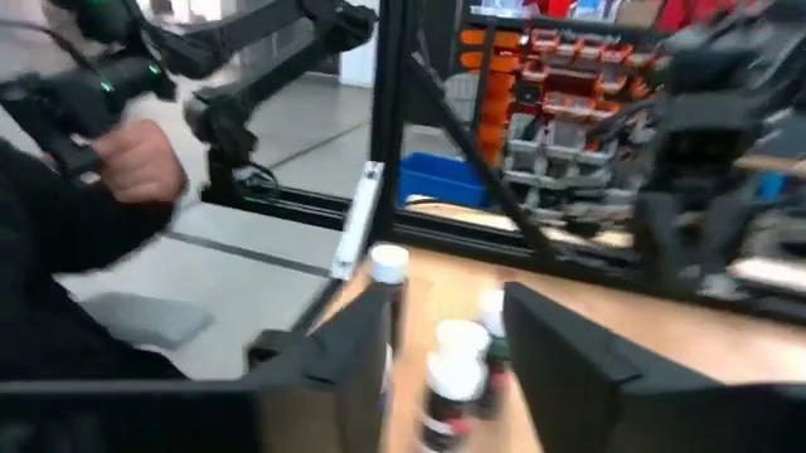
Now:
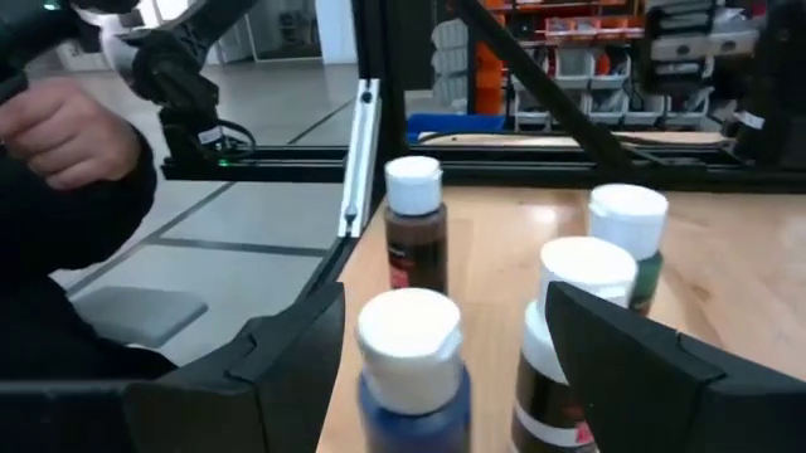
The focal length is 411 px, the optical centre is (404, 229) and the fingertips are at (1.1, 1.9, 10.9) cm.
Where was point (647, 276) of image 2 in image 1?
[499, 346]
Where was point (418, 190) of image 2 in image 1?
[391, 270]
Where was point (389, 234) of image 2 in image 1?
[368, 294]
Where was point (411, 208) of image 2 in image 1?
[384, 279]
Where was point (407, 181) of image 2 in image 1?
[385, 264]
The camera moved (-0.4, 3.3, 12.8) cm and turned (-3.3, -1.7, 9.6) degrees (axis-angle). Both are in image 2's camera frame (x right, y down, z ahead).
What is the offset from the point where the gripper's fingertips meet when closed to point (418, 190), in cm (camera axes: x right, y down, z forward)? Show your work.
Match in image 1: (391, 270)
Lens distortion: small
With the camera's turn undone = (391, 270) rotated by (3.3, 1.7, -9.6) degrees = (408, 247)
Shift in y = 247 − 190 = 57 px
Pixels from centre = 247 − 229 = 18 px
Depth = (focal length × move down − pixels from centre × move ahead) / shift = (411 × 3.3 − 18 × 12.8) / 57 = (1356.3 − 230.4) / 57 = 1125.9 / 57 = 19.8 cm
Right of the camera = (x − centre x) × depth / focal length = (418 − 404) × 19.8 / 411 = 0.7 cm
Down from the camera = (y − centre y) × depth / focal length = (190 − 229) × 19.8 / 411 = -1.9 cm
Offset = (right, down, depth) − fingertips = (0.7, -1.9, 19.8) − (1.1, 1.9, 10.9) = (-0.4, -3.8, 8.9) cm
If I closed now, would that point be between the fingertips? no
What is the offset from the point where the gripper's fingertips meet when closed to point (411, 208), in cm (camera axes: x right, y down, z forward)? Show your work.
Match in image 1: (384, 279)
Lens distortion: small
With the camera's turn undone = (384, 279) rotated by (3.3, 1.7, -9.6) degrees = (403, 257)
Shift in y = 257 − 208 = 49 px
Pixels from centre = 257 − 229 = 28 px
Depth = (focal length × move down − pixels from centre × move ahead) / shift = (411 × 3.3 − 28 × 12.8) / 49 = (1356.3 − 358.4) / 49 = 997.9 / 49 = 20.4 cm
Right of the camera = (x − centre x) × depth / focal length = (411 − 404) × 20.4 / 411 = 0.3 cm
Down from the camera = (y − centre y) × depth / focal length = (208 − 229) × 20.4 / 411 = -1.0 cm
Offset = (right, down, depth) − fingertips = (0.3, -1.0, 20.4) − (1.1, 1.9, 10.9) = (-0.8, -2.9, 9.5) cm
If I closed now, would that point be between the fingertips? no
